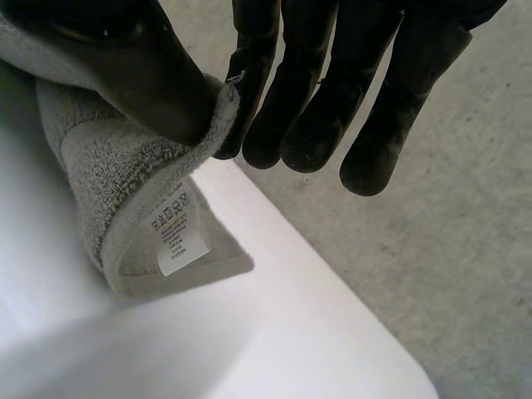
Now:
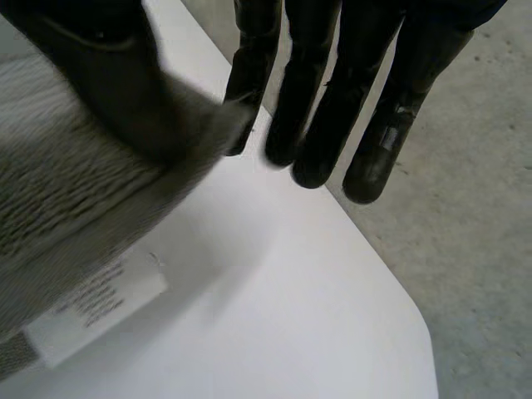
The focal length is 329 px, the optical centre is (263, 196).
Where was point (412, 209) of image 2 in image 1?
[403, 282]
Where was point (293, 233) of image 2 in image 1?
[312, 305]
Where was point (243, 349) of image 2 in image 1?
[291, 376]
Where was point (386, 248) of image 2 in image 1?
[388, 318]
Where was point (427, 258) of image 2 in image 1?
[423, 323]
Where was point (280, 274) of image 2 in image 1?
[307, 333]
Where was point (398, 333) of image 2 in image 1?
[405, 387]
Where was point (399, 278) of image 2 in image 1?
[403, 344]
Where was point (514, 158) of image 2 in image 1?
[471, 237]
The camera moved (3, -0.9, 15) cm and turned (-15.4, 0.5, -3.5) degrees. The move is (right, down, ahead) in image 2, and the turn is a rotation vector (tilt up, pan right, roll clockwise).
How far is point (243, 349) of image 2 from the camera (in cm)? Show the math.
Match in image 1: (291, 376)
Lens distortion: small
Without the rotation = (291, 376) rotated by (15.4, -0.5, 3.5) degrees = (278, 275)
Shift in y = 275 - 349 = -74 px
Pixels from centre = 275 - 196 = 79 px
Depth = (focal length × move down - pixels from centre × move ahead) / shift = (329 × (-0.9) - 79 × 15) / (-74) = (-296.1 - 1185) / (-74) = -1481.1 / (-74) = 20.0 cm
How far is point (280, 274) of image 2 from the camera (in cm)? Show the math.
Match in image 1: (307, 333)
Lens distortion: small
Without the rotation = (307, 333) rotated by (15.4, -0.5, 3.5) degrees = (296, 240)
Shift in y = 240 - 274 = -34 px
Pixels from centre = 240 - 196 = 44 px
Depth = (focal length × move down - pixels from centre × move ahead) / shift = (329 × (-0.9) - 44 × 15) / (-34) = (-296.1 - 660) / (-34) = -956.1 / (-34) = 28.1 cm
